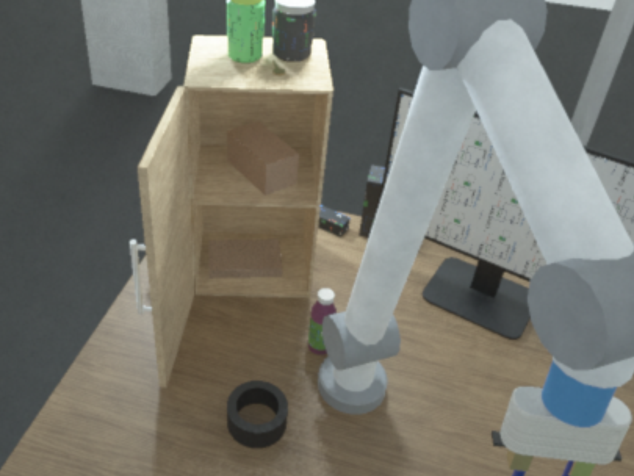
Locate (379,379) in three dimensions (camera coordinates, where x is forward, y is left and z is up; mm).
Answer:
(1279, -114, -263)

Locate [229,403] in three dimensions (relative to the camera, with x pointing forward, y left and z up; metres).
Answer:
(1.191, 0.156, -0.291)

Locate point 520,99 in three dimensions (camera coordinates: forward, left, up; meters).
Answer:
(0.663, -0.196, 0.135)

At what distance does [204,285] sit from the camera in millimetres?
1462

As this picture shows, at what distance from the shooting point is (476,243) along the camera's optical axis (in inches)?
56.73

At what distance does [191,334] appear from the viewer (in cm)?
136.4

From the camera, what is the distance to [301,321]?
1418 mm

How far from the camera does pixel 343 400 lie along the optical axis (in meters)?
1.237

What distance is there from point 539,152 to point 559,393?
0.779ft

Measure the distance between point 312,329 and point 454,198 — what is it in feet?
1.314

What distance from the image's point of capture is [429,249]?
1631mm

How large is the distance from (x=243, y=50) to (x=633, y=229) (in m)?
0.766

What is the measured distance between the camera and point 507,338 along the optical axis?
143.3cm

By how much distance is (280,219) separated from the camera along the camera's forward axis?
158.9 centimetres

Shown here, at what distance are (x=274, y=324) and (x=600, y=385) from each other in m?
0.832

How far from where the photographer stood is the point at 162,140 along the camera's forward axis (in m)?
0.999
